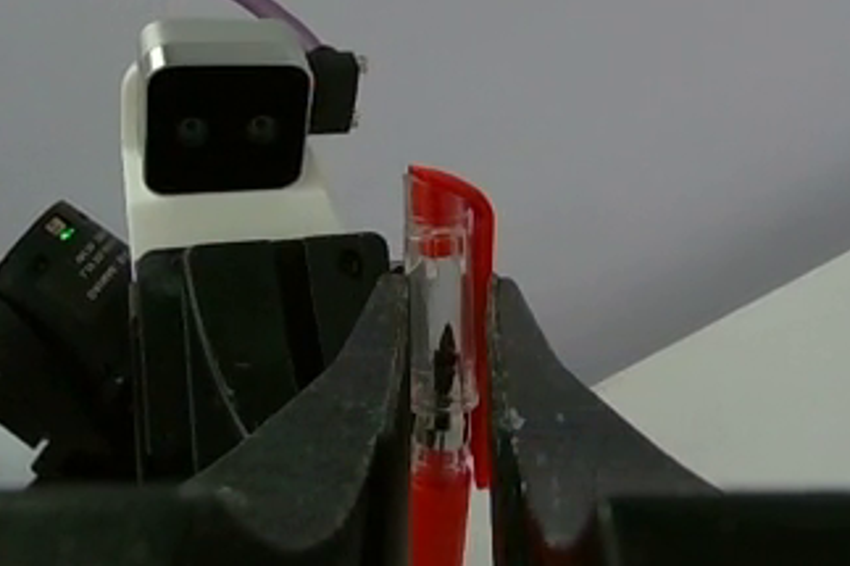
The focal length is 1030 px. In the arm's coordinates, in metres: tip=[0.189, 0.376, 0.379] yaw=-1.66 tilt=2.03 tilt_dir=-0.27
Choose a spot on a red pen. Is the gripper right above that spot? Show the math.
Red pen: at (451, 214)
Where the gripper would land: (453, 306)
Gap right in the image ≈ 0.005 m
Gap up in the image ≈ -0.001 m
Image right, in the arm's axes = (cos(yaw), sin(yaw)) = (cos(-1.66), sin(-1.66)) = (-0.089, -0.996)
Image up, in the arm's axes = (-sin(yaw), cos(yaw)) = (0.996, -0.089)
Move = gap right · image right + gap up · image up = 0.005 · (-0.089, -0.996) + (-0.001) · (0.996, -0.089) = (-0.001, -0.005) m
New position = tip + move = (0.189, 0.376) + (-0.001, -0.005) = (0.188, 0.371) m
Distance to move = √((-0.001)² + (-0.005)²) = 0.005 m
Lined up (within 0.02 m)? 0.005 < 0.02, so yes
